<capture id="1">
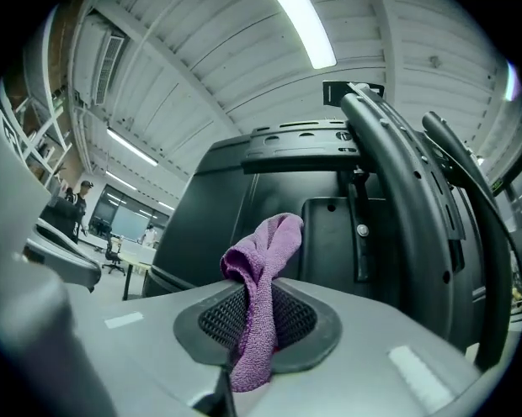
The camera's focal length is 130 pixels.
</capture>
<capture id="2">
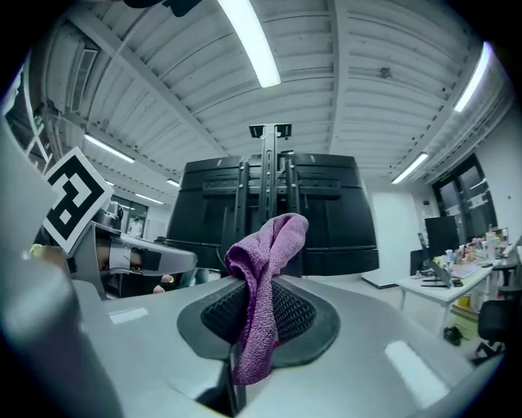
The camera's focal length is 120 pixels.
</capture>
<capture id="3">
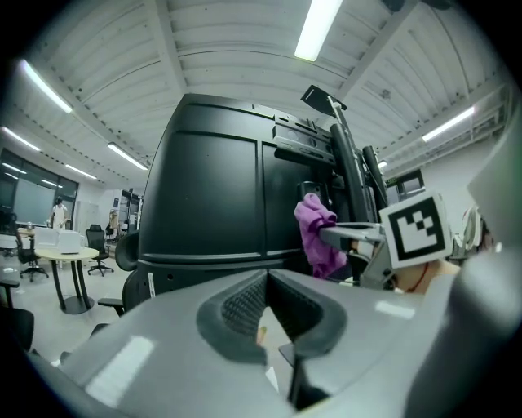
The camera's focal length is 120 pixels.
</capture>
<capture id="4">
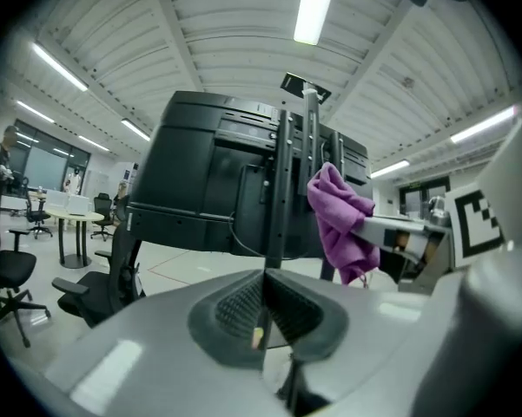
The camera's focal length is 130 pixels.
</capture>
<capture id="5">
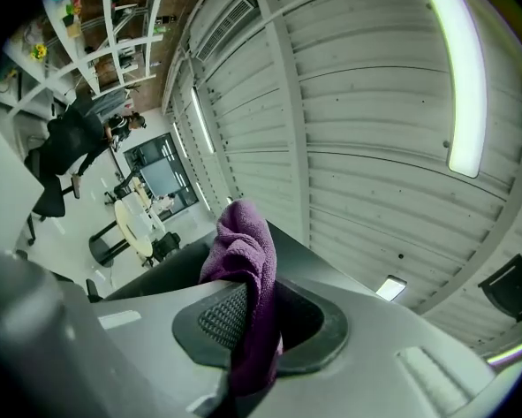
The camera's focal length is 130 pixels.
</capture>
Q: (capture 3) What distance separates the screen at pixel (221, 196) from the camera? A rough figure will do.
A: ~28 centimeters
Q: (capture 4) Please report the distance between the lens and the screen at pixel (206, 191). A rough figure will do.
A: ~42 centimeters
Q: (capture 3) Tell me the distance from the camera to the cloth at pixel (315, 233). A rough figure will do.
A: ~22 centimeters
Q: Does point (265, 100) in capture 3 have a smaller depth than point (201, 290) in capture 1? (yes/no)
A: No
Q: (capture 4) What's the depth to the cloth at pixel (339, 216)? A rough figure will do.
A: ~14 centimeters
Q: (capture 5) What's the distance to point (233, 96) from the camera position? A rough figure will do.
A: ~164 centimeters
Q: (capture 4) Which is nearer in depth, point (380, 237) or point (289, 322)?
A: Point (289, 322)
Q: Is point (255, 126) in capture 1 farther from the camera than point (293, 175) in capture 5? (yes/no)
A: Yes
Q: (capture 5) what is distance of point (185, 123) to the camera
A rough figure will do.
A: ~333 centimeters
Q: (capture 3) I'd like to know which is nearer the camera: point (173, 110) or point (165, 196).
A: Point (165, 196)
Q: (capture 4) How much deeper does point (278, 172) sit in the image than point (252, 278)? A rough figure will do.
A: ~26 centimeters
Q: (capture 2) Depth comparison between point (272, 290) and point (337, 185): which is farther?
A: Point (337, 185)
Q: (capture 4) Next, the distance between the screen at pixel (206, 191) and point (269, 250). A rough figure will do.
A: ~28 centimeters
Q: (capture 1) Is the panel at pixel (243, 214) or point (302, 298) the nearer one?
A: Point (302, 298)
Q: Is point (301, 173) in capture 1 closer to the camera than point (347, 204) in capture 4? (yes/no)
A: No
